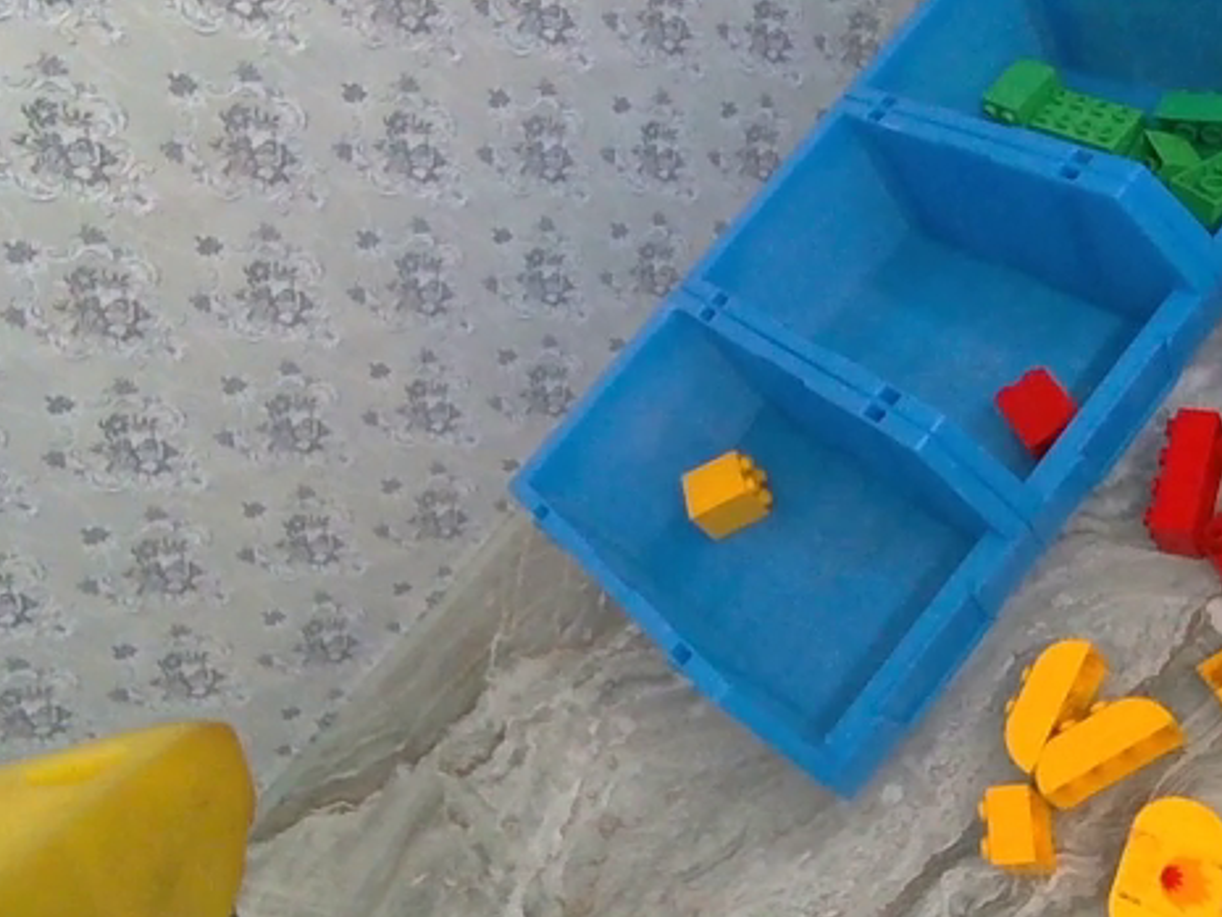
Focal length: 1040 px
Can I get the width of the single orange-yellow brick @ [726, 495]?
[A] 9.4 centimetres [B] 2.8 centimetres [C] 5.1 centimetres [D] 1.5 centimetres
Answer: [C]
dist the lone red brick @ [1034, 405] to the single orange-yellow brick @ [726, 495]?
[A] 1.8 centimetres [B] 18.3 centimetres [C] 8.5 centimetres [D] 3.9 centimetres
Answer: [B]
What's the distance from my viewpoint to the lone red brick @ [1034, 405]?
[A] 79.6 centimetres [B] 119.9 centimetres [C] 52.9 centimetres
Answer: [C]
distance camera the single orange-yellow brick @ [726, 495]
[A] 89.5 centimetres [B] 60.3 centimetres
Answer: [B]
